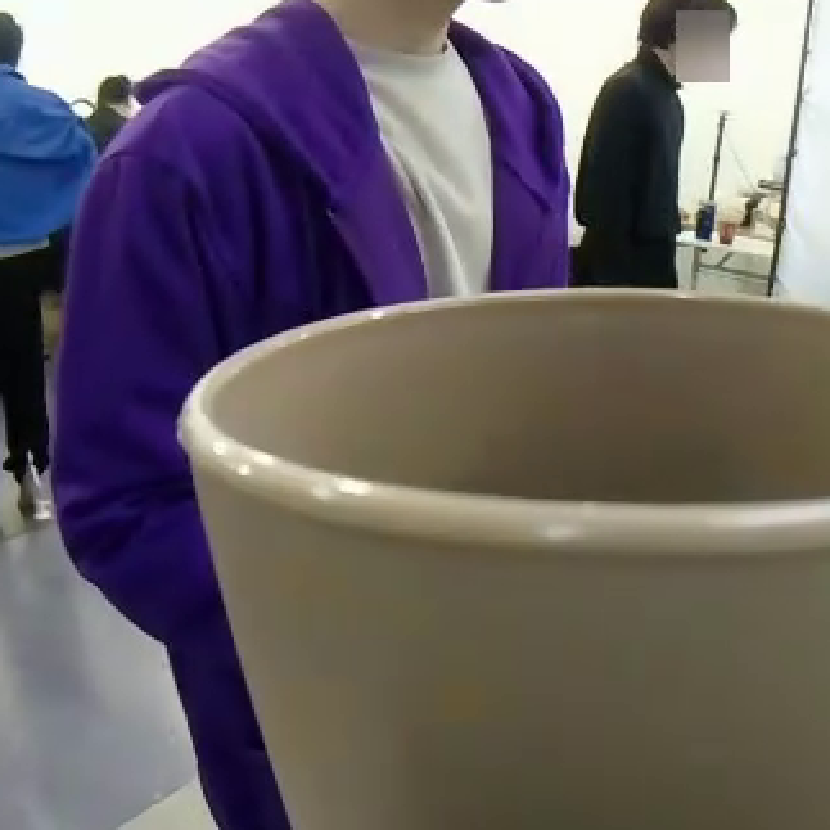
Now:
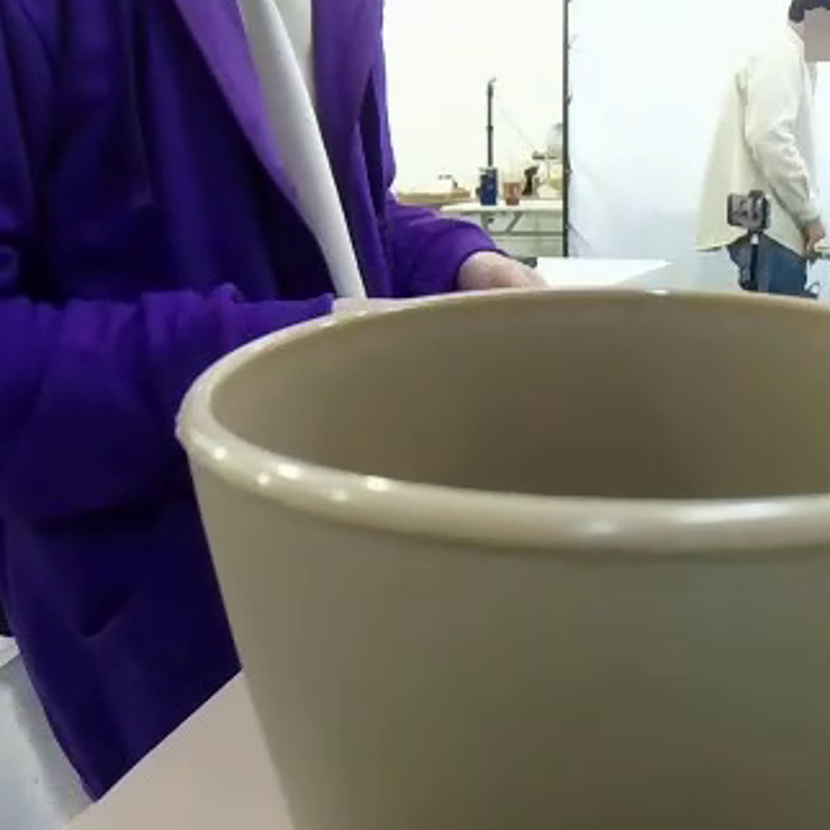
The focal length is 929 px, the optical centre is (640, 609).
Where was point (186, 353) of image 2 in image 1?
hidden
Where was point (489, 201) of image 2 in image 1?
[704, 236]
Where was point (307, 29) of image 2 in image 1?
[484, 261]
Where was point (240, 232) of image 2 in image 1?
hidden
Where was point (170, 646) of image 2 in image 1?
hidden
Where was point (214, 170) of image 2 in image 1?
hidden
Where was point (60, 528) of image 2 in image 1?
[232, 668]
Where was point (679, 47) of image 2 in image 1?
out of view
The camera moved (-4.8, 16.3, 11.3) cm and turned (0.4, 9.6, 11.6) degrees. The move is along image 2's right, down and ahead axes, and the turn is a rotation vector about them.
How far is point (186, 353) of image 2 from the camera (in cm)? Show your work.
Same point in image 1: hidden, so can't triangulate
Depth by eye ~ 41.3 cm
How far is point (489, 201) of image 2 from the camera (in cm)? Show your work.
Same point in image 1: (704, 236)
Lens distortion: too large to triangulate
Depth by eye ~ 357.5 cm
